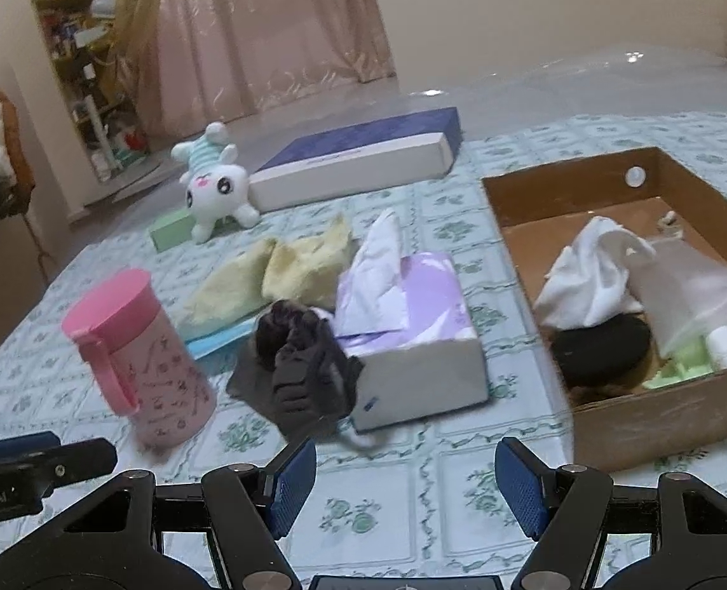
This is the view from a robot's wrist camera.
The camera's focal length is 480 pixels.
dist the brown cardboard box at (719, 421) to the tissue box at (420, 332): 19.5cm
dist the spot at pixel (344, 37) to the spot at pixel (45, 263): 162.9cm
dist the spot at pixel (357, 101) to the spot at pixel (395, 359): 144.5cm
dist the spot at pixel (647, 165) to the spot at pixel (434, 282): 32.2cm
